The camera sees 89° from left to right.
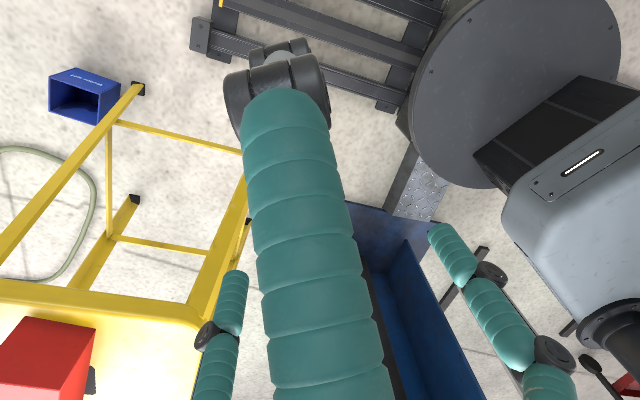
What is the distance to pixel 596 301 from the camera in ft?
1.24

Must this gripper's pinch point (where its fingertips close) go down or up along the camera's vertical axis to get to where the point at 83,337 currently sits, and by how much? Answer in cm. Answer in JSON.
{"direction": "down", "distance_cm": 14.8}

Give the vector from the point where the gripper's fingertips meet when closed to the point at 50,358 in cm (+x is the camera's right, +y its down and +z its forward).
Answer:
(-27.4, 15.7, 15.2)

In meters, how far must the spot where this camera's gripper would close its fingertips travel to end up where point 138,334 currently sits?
0.34

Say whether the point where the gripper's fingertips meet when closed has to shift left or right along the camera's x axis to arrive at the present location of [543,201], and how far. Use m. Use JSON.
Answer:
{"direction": "right", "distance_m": 0.225}

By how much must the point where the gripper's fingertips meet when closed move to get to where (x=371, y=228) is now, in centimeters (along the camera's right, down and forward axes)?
(17.7, 9.6, 95.6)

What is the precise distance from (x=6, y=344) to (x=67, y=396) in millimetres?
82

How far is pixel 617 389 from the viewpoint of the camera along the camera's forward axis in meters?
1.56

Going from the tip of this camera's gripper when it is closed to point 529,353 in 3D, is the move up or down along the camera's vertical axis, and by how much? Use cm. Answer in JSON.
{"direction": "down", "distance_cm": 5.4}

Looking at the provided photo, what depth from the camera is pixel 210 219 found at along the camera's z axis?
42.40 inches

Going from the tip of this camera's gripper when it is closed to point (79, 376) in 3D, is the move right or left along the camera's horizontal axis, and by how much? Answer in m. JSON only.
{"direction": "left", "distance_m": 0.276}

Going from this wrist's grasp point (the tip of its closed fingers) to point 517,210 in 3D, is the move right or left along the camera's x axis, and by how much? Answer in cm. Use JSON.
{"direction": "right", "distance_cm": 21.8}

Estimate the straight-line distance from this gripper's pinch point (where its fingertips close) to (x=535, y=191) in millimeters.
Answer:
280

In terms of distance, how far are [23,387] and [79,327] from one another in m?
0.07

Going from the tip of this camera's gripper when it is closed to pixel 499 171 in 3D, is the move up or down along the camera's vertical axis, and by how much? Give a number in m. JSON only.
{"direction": "up", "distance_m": 0.061}

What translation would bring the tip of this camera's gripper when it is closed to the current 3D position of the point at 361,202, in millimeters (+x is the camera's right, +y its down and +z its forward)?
(137, 5, 917)

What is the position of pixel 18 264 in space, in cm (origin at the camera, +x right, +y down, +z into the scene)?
(-102.6, 21.9, 110.6)

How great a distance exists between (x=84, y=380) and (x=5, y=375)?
0.12m

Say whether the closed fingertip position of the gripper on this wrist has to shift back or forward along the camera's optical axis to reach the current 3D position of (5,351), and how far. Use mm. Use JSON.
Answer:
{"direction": "forward", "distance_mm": 141}

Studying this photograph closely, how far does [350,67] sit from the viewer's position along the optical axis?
2.831 feet
